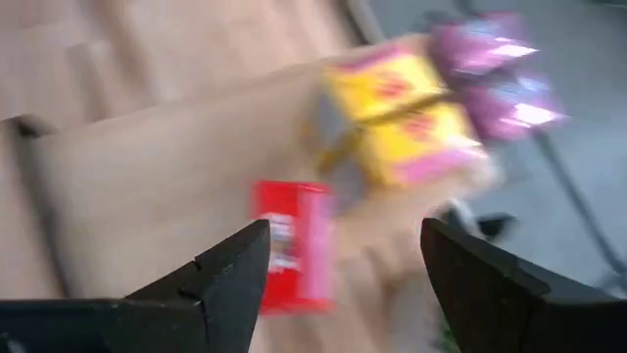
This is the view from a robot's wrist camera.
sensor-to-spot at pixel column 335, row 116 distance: 21.4cm
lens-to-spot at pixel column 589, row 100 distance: 175.2cm
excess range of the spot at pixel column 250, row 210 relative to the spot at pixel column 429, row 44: 3.9cm
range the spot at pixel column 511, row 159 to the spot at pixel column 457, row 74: 155.3cm
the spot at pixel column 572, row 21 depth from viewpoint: 189.7cm
